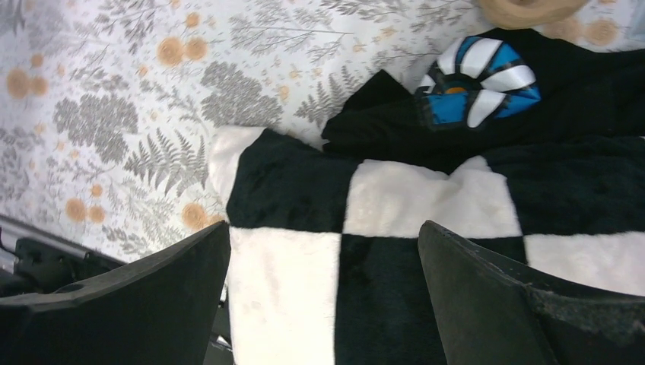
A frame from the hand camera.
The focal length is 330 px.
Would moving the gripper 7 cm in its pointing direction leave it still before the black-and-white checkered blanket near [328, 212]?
Yes.
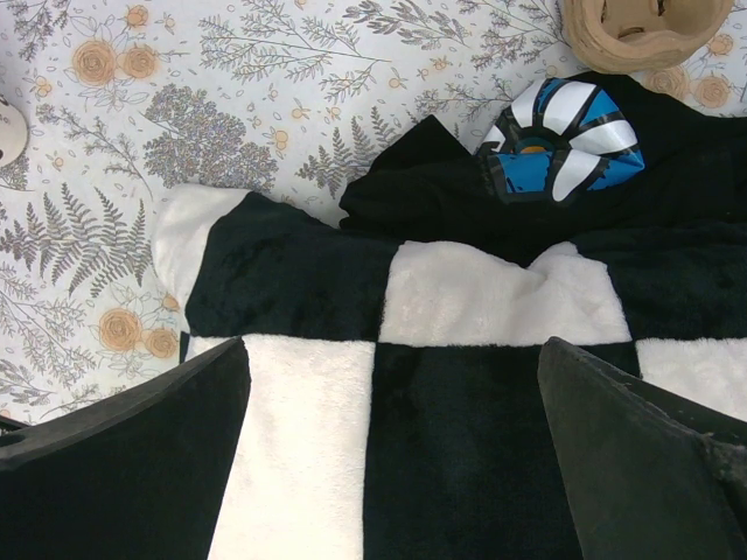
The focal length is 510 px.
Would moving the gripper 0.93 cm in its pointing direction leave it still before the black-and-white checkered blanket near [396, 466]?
Yes.
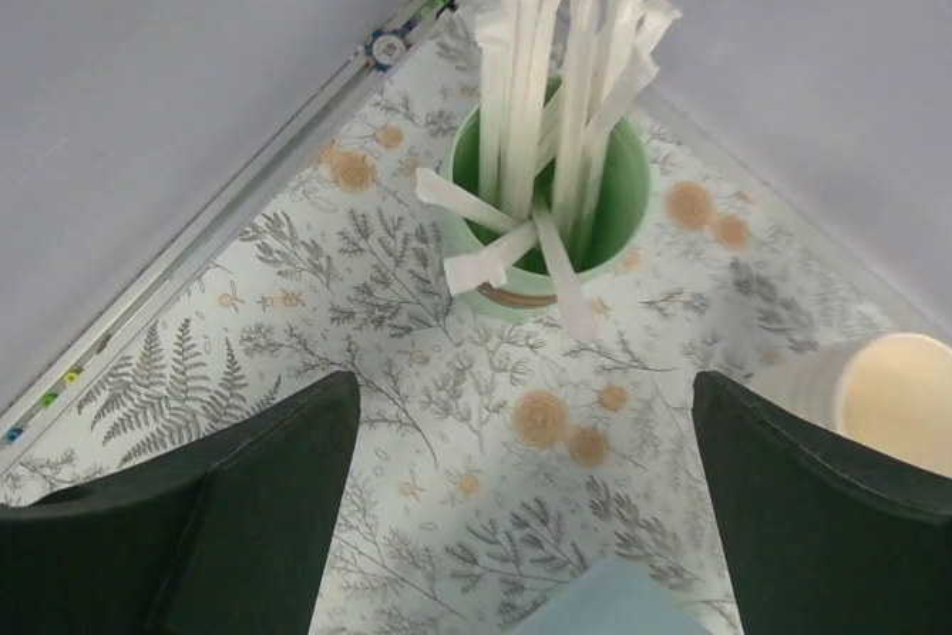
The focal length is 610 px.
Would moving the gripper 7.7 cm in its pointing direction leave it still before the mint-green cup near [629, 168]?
Yes.
